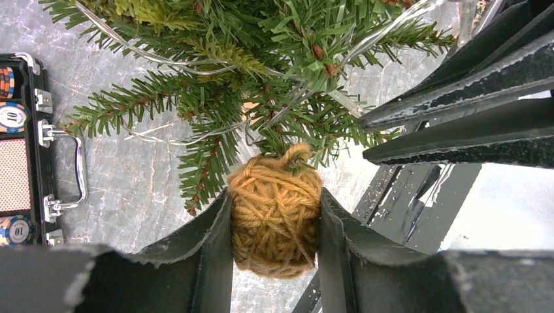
> Locate the yarn ball and estimate the distance from the camera (cm).
(274, 218), 11 centimetres
